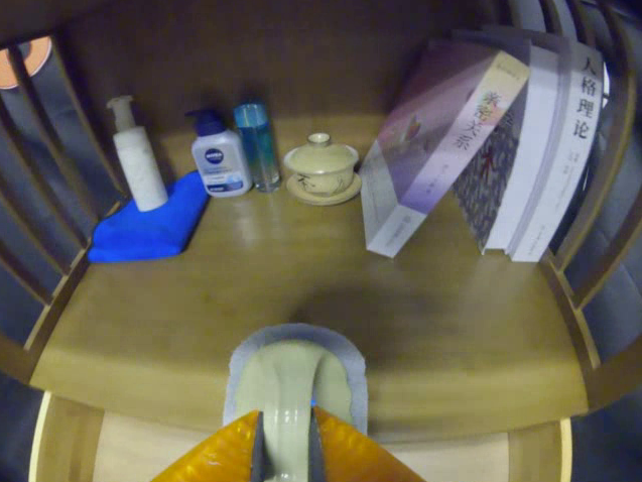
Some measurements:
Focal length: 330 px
Query: Please compute the straight-line distance between the blue cloth at [150, 224] and the lidded tea cup at [323, 167].
Result: That's roughly 21.1 cm.
Query: Can you see whether the lidded tea cup at [323, 167] or the spot at pixel [424, 360] is farther from the camera?
Result: Looks like the lidded tea cup at [323, 167].
Query: How much extra distance from the camera does the blue-capped white bottle at [219, 158] have compared with the spot at pixel [112, 281]?
Result: The blue-capped white bottle at [219, 158] is 5.6 cm farther back.
